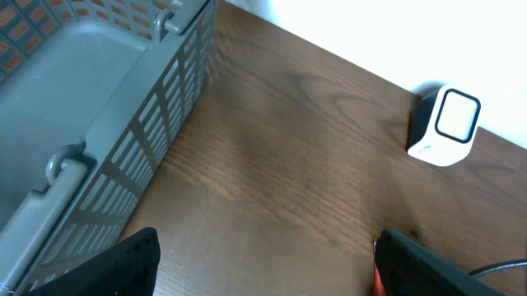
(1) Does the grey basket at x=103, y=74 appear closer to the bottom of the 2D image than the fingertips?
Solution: No
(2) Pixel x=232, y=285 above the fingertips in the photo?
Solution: No
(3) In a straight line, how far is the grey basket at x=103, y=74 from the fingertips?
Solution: Roughly 43.6 cm
